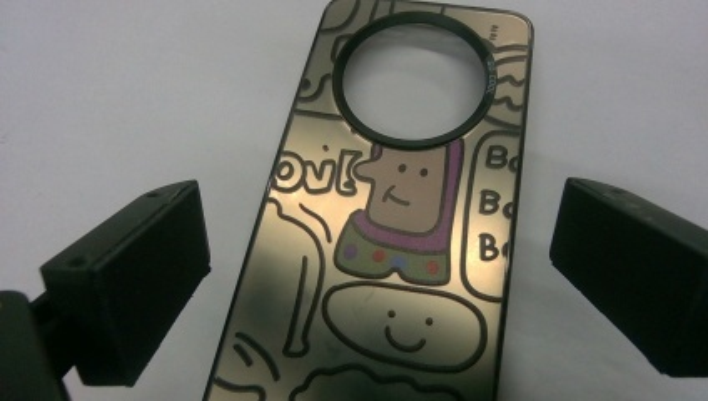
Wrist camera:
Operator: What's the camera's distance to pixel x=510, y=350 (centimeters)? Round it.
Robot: The z-distance from the camera to pixel x=510, y=350 is 11 centimeters.
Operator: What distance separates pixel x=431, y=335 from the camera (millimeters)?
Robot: The range from the camera to pixel x=431, y=335 is 101 millimeters.
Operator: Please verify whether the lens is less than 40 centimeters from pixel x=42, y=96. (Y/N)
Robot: Y
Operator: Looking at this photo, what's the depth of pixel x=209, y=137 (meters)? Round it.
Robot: Pixel x=209, y=137 has a depth from the camera of 0.14 meters.
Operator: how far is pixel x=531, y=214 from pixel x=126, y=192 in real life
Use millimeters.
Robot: distance from pixel x=126, y=192 to pixel x=531, y=214 is roughly 145 millimeters
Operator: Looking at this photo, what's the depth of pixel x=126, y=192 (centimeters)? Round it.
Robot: Measured from the camera, pixel x=126, y=192 is 14 centimeters away.
